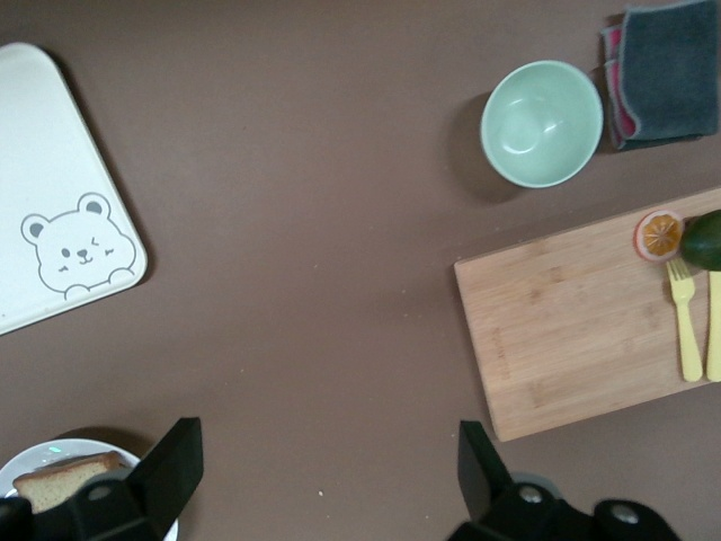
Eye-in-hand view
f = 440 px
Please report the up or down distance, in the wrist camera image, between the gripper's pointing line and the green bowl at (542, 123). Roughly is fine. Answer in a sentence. The end-effector-frame vertical offset from the gripper line to the green bowl comes out to 0.18 m up.
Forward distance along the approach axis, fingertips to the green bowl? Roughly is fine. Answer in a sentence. The forward offset of the green bowl from the gripper's fingertips along the tool axis is 0.32 m.
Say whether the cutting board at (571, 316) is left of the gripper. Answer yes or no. no
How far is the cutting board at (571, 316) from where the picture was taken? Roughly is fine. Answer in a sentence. The cutting board at (571, 316) lies at roughly 0.51 m from the camera.
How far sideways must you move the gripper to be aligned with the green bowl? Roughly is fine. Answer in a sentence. For the fingers to line up with the green bowl, the hand should shift 0.21 m right.
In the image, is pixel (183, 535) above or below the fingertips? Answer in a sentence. Pixel (183, 535) appears below the fingertips in the image.
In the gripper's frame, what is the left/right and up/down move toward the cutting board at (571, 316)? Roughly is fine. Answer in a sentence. Aligning the claw with the cutting board at (571, 316) in the gripper frame takes 0.26 m right and 0.03 m down.
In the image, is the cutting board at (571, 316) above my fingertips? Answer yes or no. Yes.
